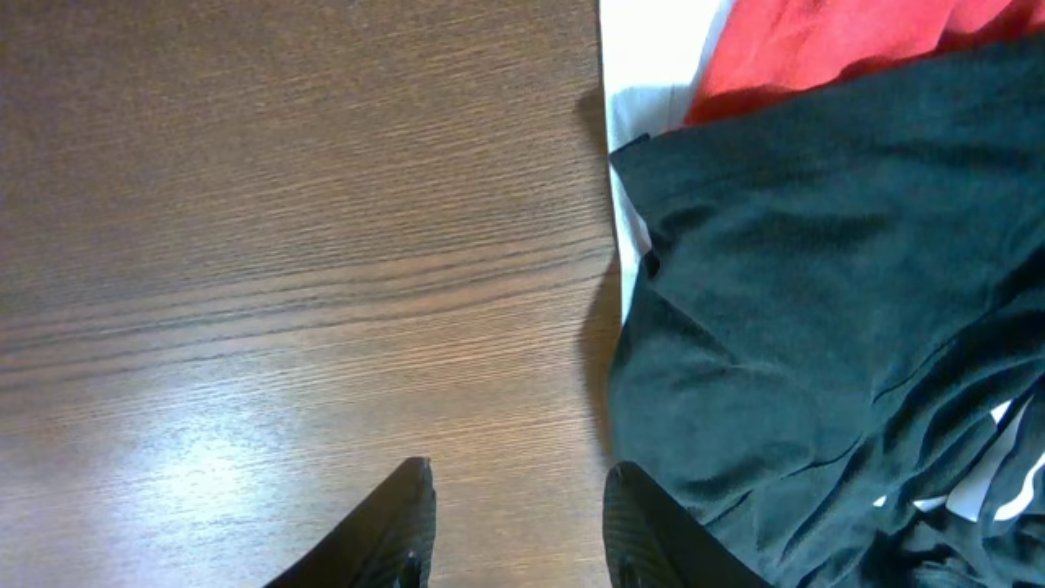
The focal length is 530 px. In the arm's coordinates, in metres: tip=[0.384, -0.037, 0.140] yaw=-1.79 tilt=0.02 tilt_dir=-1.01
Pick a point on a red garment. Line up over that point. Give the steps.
Red garment: at (817, 51)
Spot straight below the gripper: (515, 235)
Error right in the image ≈ 0.108 m
Error up in the image ≈ 0.073 m
Image right, in the arm's axes = (cos(yaw), sin(yaw)) = (cos(-1.79), sin(-1.79)) = (-0.217, -0.976)
Image up, in the arm's axes = (-sin(yaw), cos(yaw)) = (0.976, -0.217)
Move = error right · image right + error up · image up = 0.108 · (-0.217, -0.976) + 0.073 · (0.976, -0.217) = (0.048, -0.121) m
New position = tip + move = (0.384, -0.037) + (0.048, -0.121) = (0.432, -0.158) m
Length of the move = √(0.048² + (-0.121)²) = 0.130 m
Lined up before moving (within 0.02 m)? 0.130 ≥ 0.02, so no
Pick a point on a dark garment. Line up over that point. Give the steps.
Dark garment: at (784, 329)
Spot straight below the gripper: (515, 235)
Error right in the image ≈ 0.104 m
Error up in the image ≈ -0.025 m
Image right, in the arm's axes = (cos(yaw), sin(yaw)) = (cos(-1.79), sin(-1.79)) = (-0.217, -0.976)
Image up, in the arm's axes = (-sin(yaw), cos(yaw)) = (0.976, -0.217)
Move = error right · image right + error up · image up = 0.104 · (-0.217, -0.976) + (-0.025) · (0.976, -0.217) = (-0.047, -0.096) m
New position = tip + move = (0.384, -0.037) + (-0.047, -0.096) = (0.337, -0.133) m
Length of the move = √((-0.047)² + (-0.096)²) = 0.107 m
Lined up before moving (within 0.02 m)? 0.107 ≥ 0.02, so no
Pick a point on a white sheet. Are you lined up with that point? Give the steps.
White sheet: at (645, 89)
Spot straight below the gripper: (515, 235)
Error right in the image ≈ 0.051 m
Error up in the image ≈ 0.060 m
Image right, in the arm's axes = (cos(yaw), sin(yaw)) = (cos(-1.79), sin(-1.79)) = (-0.217, -0.976)
Image up, in the arm's axes = (-sin(yaw), cos(yaw)) = (0.976, -0.217)
Move = error right · image right + error up · image up = 0.051 · (-0.217, -0.976) + 0.060 · (0.976, -0.217) = (0.047, -0.063) m
New position = tip + move = (0.384, -0.037) + (0.047, -0.063) = (0.431, -0.100) m
Length of the move = √(0.047² + (-0.063)²) = 0.079 m
Lined up (within 0.02 m)? 0.079 ≥ 0.02, so no
